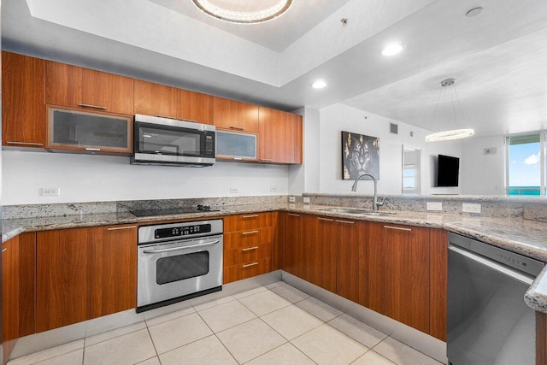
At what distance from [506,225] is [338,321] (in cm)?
140

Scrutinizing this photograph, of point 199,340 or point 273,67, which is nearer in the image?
point 199,340

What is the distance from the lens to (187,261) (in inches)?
91.6

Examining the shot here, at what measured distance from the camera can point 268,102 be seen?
346 cm

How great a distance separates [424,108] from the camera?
15.4ft

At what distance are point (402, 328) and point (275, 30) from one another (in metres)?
2.77

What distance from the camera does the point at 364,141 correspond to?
4574 mm

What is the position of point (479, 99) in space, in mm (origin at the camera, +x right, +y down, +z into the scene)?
(3481, -1404, 4234)

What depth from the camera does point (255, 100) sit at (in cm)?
339

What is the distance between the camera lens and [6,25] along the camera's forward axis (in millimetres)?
1774

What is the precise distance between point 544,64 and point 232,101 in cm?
378

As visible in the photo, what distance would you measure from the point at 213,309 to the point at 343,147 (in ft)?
10.3

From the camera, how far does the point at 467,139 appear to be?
24.5 ft

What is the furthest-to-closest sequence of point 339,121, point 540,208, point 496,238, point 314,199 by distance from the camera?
1. point 339,121
2. point 314,199
3. point 540,208
4. point 496,238

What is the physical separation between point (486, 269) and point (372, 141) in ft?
12.4

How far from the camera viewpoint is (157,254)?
214 cm

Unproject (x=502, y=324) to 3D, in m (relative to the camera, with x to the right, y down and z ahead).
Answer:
(0.99, 0.61, 1.08)

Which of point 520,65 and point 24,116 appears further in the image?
point 520,65

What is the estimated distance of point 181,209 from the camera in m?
2.71

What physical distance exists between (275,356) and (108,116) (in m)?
2.33

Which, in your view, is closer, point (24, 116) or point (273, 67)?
point (24, 116)

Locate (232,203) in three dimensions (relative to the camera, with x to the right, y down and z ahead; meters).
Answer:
(-0.54, 0.27, 3.27)

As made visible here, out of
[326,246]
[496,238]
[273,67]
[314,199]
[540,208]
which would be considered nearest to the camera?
[496,238]
